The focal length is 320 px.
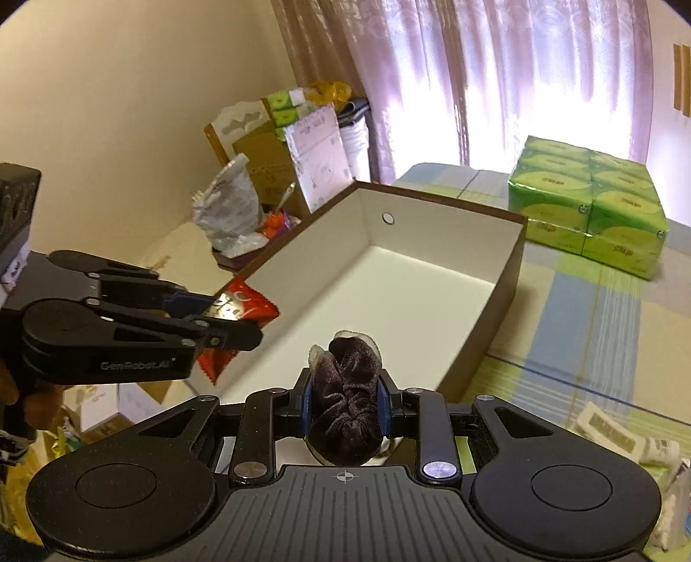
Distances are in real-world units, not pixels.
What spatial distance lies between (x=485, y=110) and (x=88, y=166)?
1812mm

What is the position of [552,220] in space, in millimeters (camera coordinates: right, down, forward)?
(303, -109, 381)

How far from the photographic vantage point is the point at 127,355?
0.313ft

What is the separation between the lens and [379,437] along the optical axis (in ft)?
0.354

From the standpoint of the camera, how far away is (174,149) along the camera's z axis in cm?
133.3

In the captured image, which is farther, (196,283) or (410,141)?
(410,141)

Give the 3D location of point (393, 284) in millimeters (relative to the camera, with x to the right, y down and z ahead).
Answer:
(71, -16, 435)

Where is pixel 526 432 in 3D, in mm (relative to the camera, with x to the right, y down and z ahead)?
(48, 36, 68)

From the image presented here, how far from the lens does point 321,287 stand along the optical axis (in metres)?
0.439

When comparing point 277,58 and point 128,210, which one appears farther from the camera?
point 277,58

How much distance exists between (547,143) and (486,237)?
319 mm

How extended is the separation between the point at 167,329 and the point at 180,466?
89mm

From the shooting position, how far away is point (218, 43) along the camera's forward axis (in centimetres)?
122.9

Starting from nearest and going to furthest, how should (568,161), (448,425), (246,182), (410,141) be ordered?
1. (448,425)
2. (568,161)
3. (246,182)
4. (410,141)

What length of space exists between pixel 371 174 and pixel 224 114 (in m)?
0.847

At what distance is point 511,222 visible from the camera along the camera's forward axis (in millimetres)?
318

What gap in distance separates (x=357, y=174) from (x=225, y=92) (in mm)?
872

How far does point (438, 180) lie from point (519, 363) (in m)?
0.441

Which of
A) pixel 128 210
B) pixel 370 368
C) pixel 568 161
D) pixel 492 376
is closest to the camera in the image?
pixel 370 368

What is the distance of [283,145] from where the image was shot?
3.379ft

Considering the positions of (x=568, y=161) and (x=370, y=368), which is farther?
(x=568, y=161)

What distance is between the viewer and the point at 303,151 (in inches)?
43.76

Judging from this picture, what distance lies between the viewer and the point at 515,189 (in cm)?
39.3
